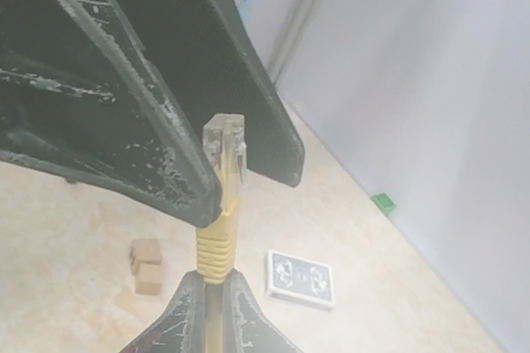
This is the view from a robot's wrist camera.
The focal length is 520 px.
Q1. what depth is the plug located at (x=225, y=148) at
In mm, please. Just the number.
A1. 129

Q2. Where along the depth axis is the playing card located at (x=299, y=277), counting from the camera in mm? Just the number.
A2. 656

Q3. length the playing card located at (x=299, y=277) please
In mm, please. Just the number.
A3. 90

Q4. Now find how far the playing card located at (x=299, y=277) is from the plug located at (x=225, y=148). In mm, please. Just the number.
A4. 544

